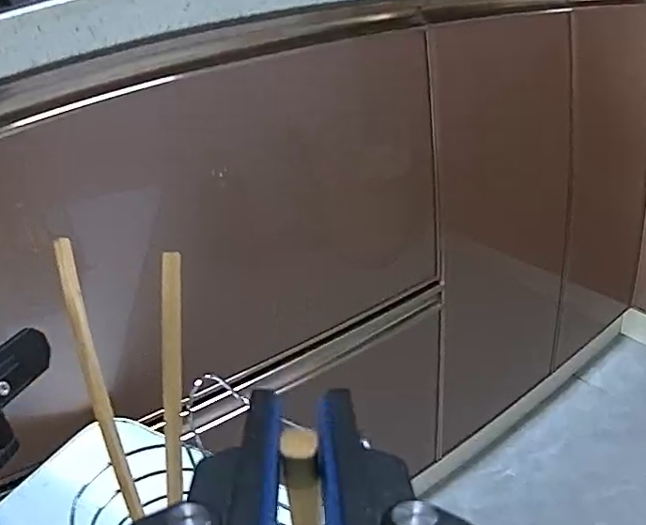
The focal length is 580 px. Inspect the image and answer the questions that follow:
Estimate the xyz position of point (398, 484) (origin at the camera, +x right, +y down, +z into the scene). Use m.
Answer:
(0.013, 0.039, 0.095)

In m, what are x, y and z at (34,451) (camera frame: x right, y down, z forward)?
(-0.265, 0.176, 0.465)

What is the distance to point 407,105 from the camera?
0.576 meters

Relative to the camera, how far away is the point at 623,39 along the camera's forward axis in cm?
79.5

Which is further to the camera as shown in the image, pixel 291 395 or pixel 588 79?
pixel 588 79

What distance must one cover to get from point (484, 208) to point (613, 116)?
0.348 meters

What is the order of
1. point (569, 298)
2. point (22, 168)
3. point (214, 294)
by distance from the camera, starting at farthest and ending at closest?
point (569, 298)
point (214, 294)
point (22, 168)

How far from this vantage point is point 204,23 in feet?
1.372

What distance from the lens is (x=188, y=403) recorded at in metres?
0.542

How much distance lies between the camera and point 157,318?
19.52 inches

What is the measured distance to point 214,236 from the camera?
501mm

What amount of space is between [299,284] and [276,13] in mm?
261

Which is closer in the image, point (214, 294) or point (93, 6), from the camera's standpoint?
point (93, 6)

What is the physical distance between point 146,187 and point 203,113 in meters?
0.076

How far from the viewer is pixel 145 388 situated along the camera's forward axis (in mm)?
511

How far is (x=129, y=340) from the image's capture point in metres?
0.486

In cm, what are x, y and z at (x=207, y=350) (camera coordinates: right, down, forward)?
(-10.9, 8.4, 53.8)

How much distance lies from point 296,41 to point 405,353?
0.403m

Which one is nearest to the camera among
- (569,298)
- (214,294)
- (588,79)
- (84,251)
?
(84,251)

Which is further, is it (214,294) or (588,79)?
(588,79)

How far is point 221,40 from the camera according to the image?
43.9 cm

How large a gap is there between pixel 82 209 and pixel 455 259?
1.488 feet

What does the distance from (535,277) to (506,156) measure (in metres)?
0.226
